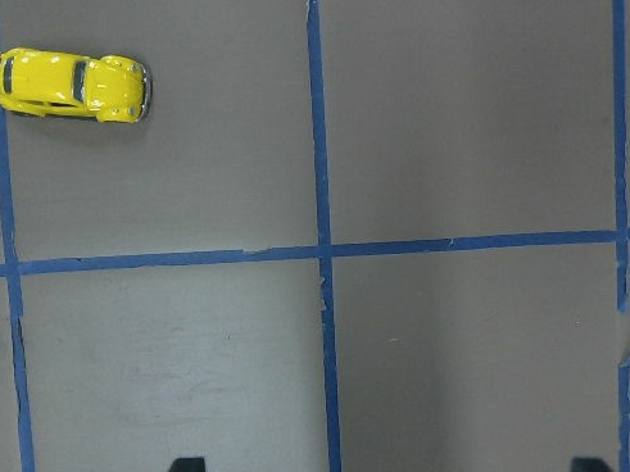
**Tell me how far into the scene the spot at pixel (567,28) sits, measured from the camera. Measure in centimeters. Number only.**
47.0

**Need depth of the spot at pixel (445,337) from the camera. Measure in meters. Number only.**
0.476

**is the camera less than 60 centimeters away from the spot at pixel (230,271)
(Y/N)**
Y

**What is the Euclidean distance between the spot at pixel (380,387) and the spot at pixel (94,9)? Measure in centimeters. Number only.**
37.0

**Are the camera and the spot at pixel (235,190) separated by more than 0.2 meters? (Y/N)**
Y

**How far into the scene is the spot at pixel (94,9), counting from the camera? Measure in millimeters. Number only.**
467

